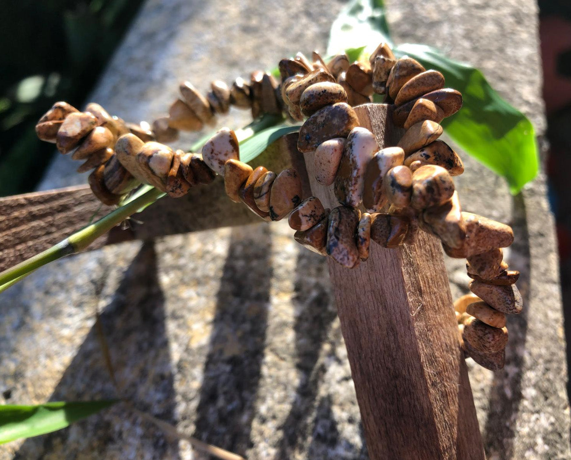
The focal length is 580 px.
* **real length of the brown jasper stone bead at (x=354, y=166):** 0.4 inches
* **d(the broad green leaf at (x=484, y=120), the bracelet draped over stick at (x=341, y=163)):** 2.2 inches
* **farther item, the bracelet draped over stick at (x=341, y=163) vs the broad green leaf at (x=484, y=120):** the broad green leaf
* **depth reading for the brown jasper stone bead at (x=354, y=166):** 3.2 inches
